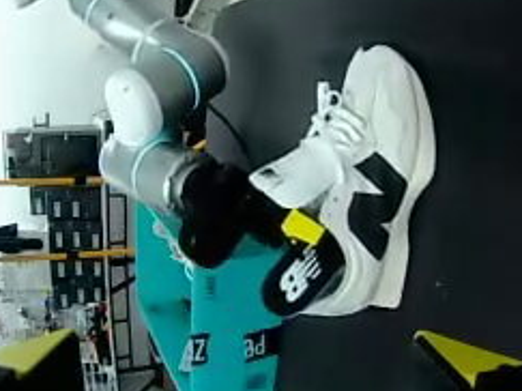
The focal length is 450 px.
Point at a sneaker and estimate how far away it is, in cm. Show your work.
Pixel: (361, 168)
Opposite edges: (275, 161), (417, 198)
Size in the image = sqrt((417 - 275)^2 + (198 - 161)^2) = 147 px
Actual size: about 14.8 cm
Depth = focal length * actual size / size in the image = 450 * 14.8 / 147 = 45.3 cm
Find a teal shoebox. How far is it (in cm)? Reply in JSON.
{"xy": [213, 329], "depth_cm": 65.6}
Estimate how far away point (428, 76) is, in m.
0.424
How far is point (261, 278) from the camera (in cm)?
67.4
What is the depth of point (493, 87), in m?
0.354
